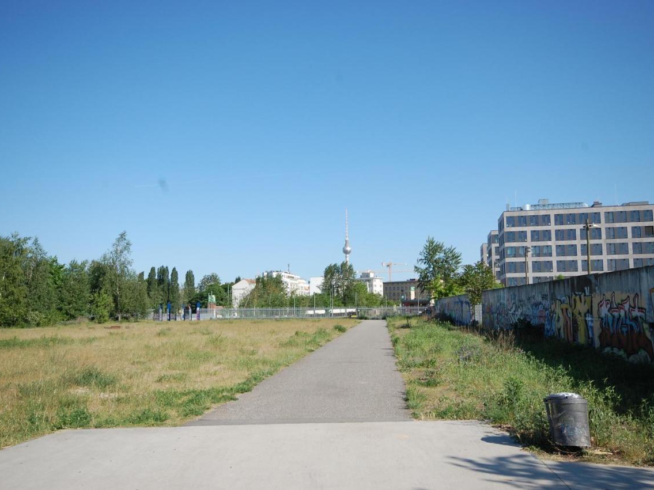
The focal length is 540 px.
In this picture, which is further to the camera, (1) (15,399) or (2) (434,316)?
(2) (434,316)

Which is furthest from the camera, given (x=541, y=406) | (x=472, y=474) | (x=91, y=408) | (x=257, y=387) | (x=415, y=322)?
(x=415, y=322)

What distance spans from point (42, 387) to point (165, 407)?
4.15 metres

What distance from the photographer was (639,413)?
26.3ft

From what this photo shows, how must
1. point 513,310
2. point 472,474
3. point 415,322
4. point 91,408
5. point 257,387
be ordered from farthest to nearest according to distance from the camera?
point 415,322, point 513,310, point 257,387, point 91,408, point 472,474

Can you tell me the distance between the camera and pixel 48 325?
220ft

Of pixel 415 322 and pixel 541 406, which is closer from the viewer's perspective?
pixel 541 406

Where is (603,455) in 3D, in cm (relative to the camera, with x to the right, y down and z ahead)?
(324, 247, 627)

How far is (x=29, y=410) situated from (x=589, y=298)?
50.3 feet

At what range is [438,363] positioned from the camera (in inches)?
638

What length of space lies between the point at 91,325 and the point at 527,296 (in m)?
55.8

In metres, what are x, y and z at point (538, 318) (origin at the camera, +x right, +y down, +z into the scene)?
(9.01, 3.12, 22.86)

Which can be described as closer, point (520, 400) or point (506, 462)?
point (506, 462)

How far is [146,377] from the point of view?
50.2ft

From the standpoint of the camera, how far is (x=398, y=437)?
292 inches

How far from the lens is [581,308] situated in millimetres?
17501

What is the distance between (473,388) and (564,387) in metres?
1.71

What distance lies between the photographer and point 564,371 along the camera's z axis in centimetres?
1220

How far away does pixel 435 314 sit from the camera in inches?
2230

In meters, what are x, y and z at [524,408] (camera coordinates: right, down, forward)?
(3.01, 2.49, 8.18)

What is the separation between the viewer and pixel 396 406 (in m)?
9.98

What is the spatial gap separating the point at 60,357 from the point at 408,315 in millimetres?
59238

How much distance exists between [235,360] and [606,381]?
12710mm
